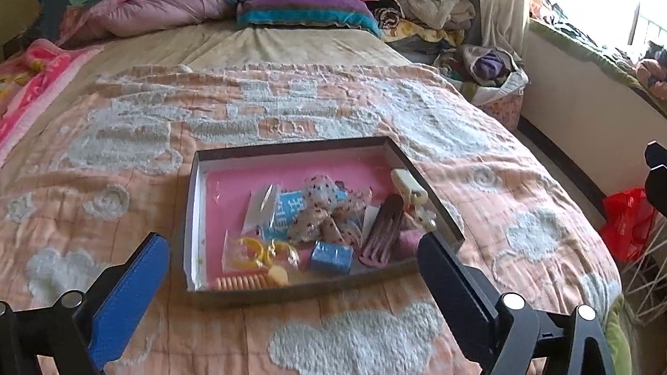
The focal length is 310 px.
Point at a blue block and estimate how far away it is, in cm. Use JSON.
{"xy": [330, 258], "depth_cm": 29.6}
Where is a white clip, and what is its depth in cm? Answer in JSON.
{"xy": [408, 184], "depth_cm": 37.1}
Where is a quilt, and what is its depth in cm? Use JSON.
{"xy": [153, 1], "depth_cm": 110.6}
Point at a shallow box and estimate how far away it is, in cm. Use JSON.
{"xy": [291, 148], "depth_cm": 45.2}
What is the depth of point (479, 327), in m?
0.06
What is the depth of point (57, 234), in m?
0.31
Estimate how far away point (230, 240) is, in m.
0.33
